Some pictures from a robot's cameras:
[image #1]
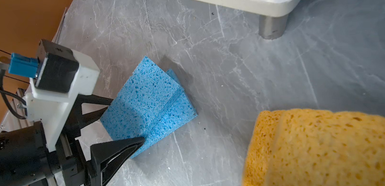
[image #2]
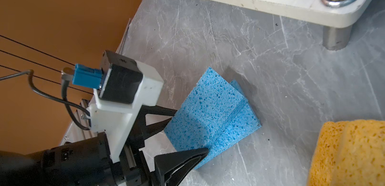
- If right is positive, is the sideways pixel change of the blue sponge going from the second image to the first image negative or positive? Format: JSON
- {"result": "negative"}
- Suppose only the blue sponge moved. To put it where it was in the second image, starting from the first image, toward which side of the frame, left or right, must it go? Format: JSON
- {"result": "right"}
